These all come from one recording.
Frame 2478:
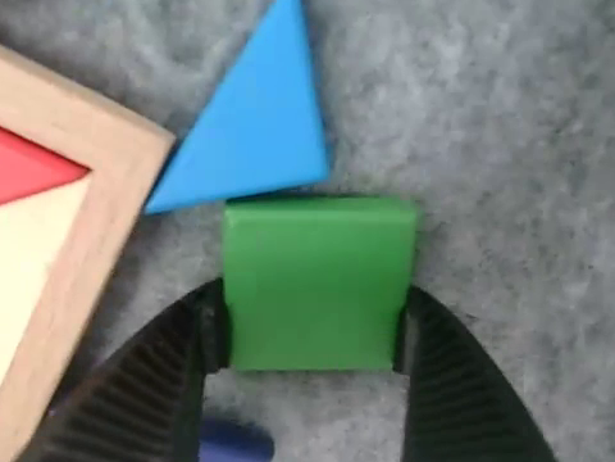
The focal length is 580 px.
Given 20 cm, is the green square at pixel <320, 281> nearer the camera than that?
Yes.
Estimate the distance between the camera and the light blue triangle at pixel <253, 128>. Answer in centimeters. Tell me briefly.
10.2 cm from the camera.
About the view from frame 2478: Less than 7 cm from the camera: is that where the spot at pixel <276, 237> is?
No.
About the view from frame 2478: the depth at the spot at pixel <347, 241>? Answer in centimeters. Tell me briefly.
Depth: 10.9 cm.
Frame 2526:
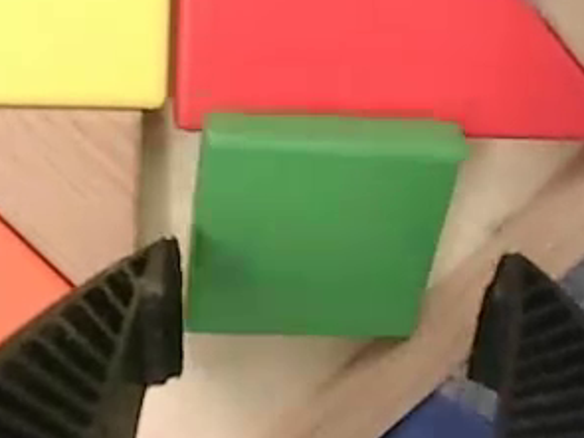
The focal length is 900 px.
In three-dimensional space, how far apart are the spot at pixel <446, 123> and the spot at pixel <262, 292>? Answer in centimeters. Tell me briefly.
Just about 3.7 cm.
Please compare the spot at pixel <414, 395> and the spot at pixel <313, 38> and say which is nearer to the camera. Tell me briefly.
Closer: the spot at pixel <313, 38>
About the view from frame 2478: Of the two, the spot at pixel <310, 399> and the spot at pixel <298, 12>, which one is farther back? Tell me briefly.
My answer is the spot at pixel <310, 399>.
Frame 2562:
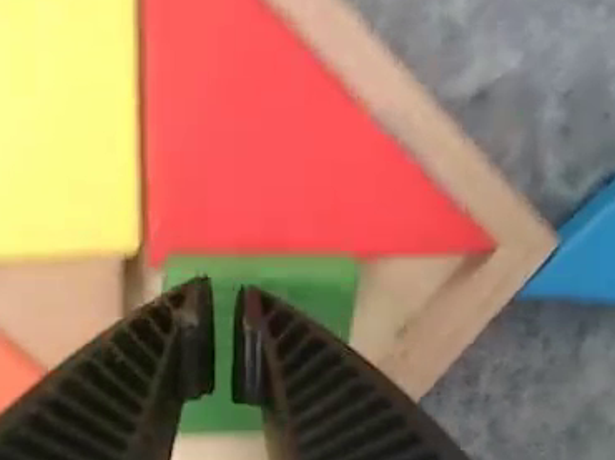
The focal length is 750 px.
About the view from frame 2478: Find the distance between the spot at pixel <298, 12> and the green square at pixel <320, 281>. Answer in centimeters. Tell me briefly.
They're about 4.9 cm apart.
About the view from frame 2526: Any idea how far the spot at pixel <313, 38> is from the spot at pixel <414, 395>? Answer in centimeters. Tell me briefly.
6.3 cm
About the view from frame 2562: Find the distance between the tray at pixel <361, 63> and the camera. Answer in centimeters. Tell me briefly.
14.5 cm or so.
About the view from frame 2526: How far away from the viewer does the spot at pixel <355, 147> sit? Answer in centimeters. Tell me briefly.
About 12.7 cm from the camera.
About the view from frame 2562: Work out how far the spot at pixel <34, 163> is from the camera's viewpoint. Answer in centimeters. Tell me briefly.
I'd estimate 13.1 cm.
